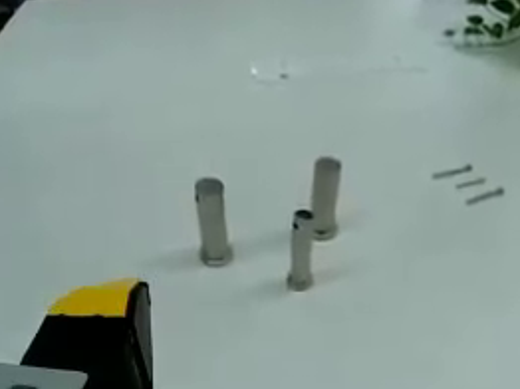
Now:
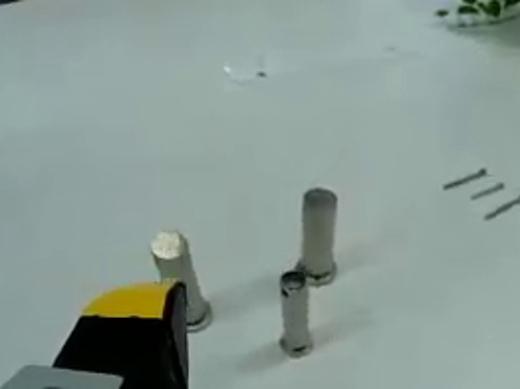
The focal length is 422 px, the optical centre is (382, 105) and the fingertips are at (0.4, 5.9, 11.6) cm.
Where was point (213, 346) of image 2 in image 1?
[228, 279]
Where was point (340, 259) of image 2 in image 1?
[340, 220]
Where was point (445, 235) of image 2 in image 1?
[429, 214]
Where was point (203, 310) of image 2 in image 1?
[225, 251]
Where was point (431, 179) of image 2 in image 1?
[422, 169]
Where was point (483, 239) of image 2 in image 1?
[462, 221]
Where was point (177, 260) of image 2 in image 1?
[212, 201]
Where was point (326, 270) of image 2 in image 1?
[328, 228]
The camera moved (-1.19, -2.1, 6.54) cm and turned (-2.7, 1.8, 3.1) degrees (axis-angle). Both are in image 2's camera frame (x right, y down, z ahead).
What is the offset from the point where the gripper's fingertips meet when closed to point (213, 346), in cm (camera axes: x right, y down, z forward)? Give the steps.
Same point in image 1: (228, 279)
Lens distortion: too large to triangulate
Depth by eye ≈ 19.3 cm
Right of the camera ≈ -9.4 cm
Down from the camera ≈ 13.4 cm
Offset = (right, down, depth) - fingertips = (-9.4, 13.4, 19.3) - (0.4, 5.9, 11.6) = (-9.8, 7.5, 7.7) cm
Between the fingers? no
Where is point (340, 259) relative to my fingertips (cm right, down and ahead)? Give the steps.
Same point in image 1: (340, 220)
Lens distortion: small
Corrected for the turn = (340, 220) rotated by (2.7, -1.8, -3.1) degrees = (333, 202)
Disparity in y = 202 - 259 = -57 px
Pixels from centre = 202 - 105 = 97 px
Depth = (focal length · move down - pixels from centre · move ahead) / disparity = (422 · (-2.1) - 97 · 6.54) / (-57) = (-886.2 - 634.38) / (-57) = -1520.58 / (-57) = 26.7 cm
Right of the camera ≈ -2.8 cm
Down from the camera ≈ 10.2 cm
Offset = (right, down, depth) - fingertips = (-2.8, 10.2, 26.7) - (0.4, 5.9, 11.6) = (-3.2, 4.3, 15.1) cm
Between the fingers? no
